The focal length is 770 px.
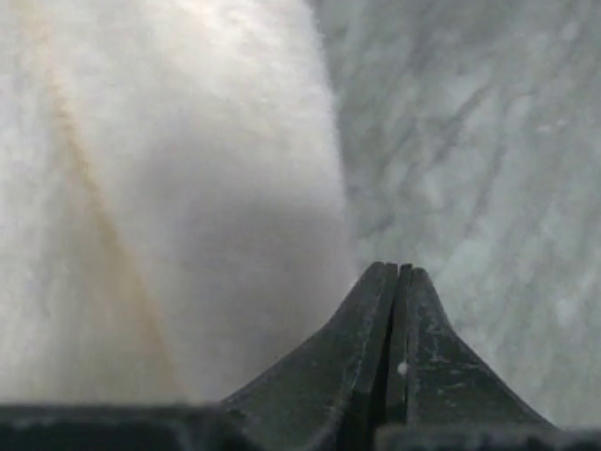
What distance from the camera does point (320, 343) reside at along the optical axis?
0.103 m

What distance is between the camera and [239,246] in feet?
0.548

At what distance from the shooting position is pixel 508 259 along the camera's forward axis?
0.218 metres

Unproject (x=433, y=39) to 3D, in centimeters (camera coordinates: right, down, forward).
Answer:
(3.7, -5.1, 20.5)

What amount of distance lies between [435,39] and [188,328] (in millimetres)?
102

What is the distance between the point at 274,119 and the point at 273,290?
3.7 centimetres

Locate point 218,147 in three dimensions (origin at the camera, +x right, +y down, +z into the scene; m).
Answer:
(-0.016, -0.016, 0.162)

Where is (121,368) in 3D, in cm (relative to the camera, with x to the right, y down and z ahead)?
(-3.4, 2.8, 15.8)

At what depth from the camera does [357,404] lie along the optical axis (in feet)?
0.271

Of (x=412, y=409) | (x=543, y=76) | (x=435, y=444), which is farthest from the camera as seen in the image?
(x=543, y=76)

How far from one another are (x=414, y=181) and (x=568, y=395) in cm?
8.8

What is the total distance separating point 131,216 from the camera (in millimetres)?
158

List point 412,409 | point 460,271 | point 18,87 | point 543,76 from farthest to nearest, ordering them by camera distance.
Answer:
point 543,76
point 460,271
point 18,87
point 412,409

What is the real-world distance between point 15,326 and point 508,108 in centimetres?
14.3

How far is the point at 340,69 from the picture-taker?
0.189 m

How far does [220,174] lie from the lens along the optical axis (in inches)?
6.43

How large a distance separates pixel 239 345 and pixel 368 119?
6.5 centimetres

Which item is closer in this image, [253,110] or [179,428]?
[179,428]

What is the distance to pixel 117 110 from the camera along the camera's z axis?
0.507 feet

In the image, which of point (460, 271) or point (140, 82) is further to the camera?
point (460, 271)

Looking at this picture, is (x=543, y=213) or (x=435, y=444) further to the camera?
(x=543, y=213)

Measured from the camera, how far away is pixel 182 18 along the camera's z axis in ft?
0.513

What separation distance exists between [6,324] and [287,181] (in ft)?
0.199
